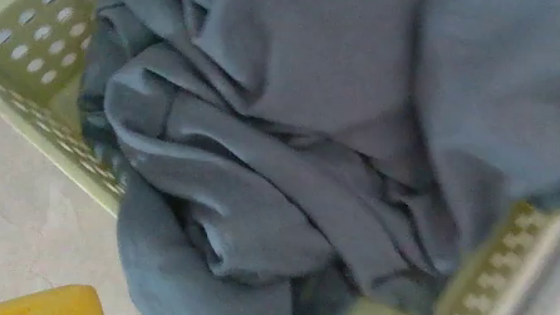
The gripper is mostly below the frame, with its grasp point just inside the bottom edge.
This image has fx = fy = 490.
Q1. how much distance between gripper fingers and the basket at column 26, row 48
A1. 23.9 cm

